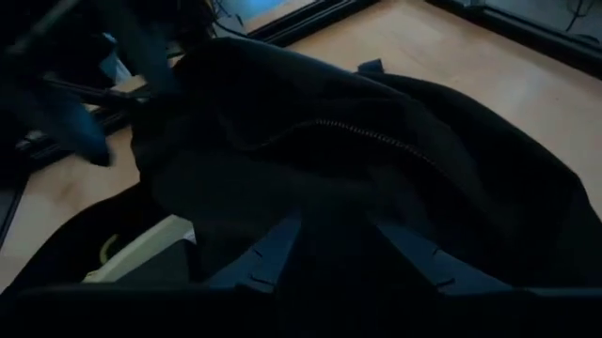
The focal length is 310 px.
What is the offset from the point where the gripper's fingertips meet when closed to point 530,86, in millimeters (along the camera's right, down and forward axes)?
(229, -108, 215)

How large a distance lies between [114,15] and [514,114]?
0.34m

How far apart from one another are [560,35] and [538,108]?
106mm

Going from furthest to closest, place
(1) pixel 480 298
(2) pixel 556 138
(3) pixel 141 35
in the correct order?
(2) pixel 556 138 > (3) pixel 141 35 > (1) pixel 480 298

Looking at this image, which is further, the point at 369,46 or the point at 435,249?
the point at 369,46

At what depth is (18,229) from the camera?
438 millimetres

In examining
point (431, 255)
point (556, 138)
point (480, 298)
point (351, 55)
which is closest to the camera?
point (480, 298)

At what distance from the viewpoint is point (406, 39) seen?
44.6cm

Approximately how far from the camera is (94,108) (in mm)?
547

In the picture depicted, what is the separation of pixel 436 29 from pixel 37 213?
0.64 m

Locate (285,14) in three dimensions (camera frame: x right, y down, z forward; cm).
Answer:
(-3.6, -28.8, 56.3)

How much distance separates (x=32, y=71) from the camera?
0.15m

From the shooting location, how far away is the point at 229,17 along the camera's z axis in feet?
1.89

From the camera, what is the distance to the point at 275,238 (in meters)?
0.08

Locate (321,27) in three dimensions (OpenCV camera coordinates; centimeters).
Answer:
(2.9, -25.3, 54.1)

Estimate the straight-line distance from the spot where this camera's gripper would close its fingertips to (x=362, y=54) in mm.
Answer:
402

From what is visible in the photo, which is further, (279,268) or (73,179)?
(73,179)

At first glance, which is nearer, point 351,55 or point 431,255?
point 431,255

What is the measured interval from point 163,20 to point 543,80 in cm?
36.7

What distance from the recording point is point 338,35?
1.682ft

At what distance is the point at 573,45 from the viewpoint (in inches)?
12.81

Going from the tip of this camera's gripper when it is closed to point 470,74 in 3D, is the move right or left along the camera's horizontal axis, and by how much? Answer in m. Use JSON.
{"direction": "right", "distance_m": 0.186}

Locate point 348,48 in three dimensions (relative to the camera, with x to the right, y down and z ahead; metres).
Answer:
(0.068, -0.191, 0.478)

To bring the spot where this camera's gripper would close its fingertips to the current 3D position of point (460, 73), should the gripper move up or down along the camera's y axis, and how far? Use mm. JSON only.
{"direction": "up", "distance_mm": 136}

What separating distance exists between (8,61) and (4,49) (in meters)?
0.01

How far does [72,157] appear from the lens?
517 mm

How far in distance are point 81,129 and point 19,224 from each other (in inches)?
17.69
